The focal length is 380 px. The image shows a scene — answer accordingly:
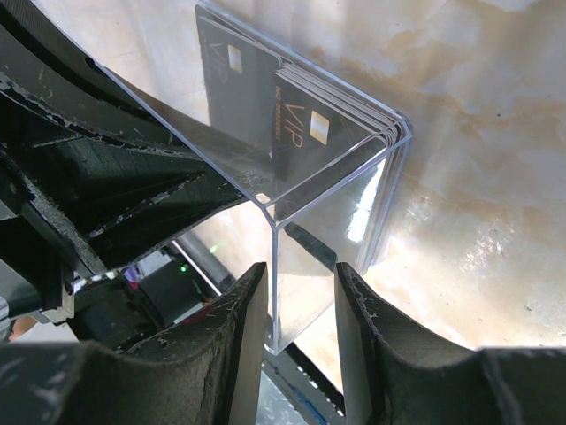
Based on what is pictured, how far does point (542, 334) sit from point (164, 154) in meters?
0.144

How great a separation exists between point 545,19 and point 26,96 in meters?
0.124

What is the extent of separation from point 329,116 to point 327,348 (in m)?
0.211

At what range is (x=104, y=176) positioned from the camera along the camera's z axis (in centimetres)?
14.0

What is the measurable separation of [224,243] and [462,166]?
0.875ft

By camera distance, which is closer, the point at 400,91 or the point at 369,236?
the point at 400,91

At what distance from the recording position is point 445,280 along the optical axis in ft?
0.490

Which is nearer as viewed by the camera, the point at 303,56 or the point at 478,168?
the point at 478,168

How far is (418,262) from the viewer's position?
0.156 metres

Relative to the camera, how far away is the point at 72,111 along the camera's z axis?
0.112 meters

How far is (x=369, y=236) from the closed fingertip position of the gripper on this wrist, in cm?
3.7

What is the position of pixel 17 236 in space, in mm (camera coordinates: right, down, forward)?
(-91, 8, 138)

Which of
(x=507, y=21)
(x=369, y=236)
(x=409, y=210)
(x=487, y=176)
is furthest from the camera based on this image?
(x=369, y=236)

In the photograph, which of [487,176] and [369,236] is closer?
[487,176]

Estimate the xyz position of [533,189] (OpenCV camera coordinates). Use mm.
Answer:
(70, -6, 102)

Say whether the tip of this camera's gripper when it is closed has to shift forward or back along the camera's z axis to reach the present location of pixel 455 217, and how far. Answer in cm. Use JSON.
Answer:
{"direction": "back", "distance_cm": 1.9}

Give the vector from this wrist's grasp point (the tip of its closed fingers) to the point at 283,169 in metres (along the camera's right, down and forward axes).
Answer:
(-0.007, -0.040, 0.015)

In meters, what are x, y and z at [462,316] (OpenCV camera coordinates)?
(0.074, 0.043, 0.151)

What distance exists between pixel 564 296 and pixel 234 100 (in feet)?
0.503

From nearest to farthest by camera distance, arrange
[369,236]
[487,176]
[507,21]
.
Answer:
[507,21] → [487,176] → [369,236]

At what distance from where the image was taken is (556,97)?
86 millimetres

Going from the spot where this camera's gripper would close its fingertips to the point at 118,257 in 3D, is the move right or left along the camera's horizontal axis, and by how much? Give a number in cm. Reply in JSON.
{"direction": "left", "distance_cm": 7.2}

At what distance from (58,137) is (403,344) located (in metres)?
0.111

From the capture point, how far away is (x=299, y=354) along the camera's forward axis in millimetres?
360

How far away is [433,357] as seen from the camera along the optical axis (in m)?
0.061

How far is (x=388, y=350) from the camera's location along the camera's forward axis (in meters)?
0.066

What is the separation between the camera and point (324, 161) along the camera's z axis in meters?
0.139
